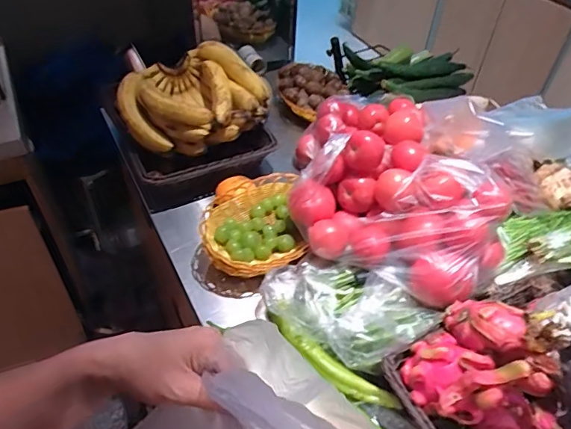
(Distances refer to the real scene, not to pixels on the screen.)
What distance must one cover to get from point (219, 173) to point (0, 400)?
0.602 metres

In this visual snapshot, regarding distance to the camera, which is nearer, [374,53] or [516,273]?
[516,273]

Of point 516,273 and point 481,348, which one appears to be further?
point 516,273

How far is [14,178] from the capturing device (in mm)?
1098

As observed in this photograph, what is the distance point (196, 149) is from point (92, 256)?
83.7 cm

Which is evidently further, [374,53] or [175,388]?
[374,53]

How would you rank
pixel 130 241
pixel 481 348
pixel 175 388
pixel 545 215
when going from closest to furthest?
pixel 175 388 < pixel 481 348 < pixel 545 215 < pixel 130 241

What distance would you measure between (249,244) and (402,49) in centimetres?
81.9

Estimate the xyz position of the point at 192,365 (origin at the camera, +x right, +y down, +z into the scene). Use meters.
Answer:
(-0.070, 0.113, 0.350)

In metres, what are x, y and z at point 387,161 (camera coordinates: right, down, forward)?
(0.173, -0.090, 0.795)

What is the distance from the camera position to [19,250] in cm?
116.8

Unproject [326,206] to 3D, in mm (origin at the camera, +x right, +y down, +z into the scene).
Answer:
(69, -13, 780)

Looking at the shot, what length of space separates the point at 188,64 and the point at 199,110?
16.8 cm

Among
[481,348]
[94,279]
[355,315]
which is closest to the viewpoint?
[481,348]

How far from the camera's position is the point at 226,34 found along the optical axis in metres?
1.464

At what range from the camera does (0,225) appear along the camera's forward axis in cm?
112.8

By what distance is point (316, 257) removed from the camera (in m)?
0.792

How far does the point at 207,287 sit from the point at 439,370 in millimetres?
389

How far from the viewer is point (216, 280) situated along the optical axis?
2.629 ft

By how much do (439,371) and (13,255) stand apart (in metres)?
1.058

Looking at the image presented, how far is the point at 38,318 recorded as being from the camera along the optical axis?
4.009ft

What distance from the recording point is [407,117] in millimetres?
876

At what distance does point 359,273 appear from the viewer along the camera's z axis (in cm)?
74.3
